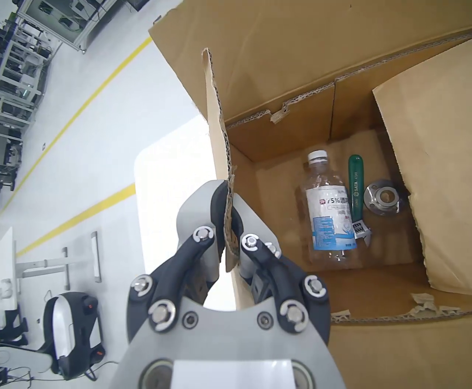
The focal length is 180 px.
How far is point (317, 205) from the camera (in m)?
0.266
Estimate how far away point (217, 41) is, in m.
0.158
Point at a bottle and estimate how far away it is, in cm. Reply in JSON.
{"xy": [325, 189], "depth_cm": 26.3}
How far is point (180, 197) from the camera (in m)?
0.462
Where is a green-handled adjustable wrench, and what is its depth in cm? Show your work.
Location: (356, 164)
Edges: (353, 154), (362, 238)
Apparent span = √((362 - 353)² + (238 - 154)²) = 84 px
Actual span ≈ 13.8 cm
Depth = focal length × actual span / apparent span = 180 × 13.8 / 84 = 29.6 cm
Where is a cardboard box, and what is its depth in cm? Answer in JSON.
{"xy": [292, 73], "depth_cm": 17.8}
